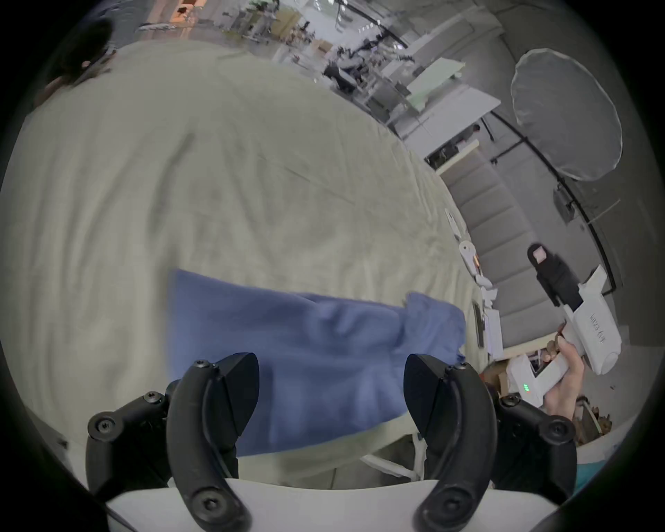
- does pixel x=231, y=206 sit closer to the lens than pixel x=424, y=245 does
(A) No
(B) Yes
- B
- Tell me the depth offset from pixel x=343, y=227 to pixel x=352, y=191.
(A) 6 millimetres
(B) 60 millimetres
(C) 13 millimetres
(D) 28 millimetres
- B
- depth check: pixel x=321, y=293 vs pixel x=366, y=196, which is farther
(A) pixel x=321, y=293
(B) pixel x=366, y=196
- B
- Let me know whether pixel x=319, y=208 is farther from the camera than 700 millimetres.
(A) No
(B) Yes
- A
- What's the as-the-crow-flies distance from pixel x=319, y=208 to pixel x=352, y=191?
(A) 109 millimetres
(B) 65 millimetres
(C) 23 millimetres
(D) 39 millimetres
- A
